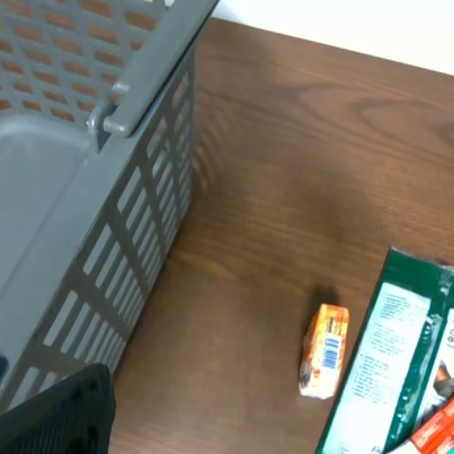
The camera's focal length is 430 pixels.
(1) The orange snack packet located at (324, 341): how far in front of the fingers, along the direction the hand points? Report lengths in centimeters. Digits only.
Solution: 22
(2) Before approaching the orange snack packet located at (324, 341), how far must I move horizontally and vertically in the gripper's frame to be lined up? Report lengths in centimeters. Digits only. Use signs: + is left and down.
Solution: [-3, 17]
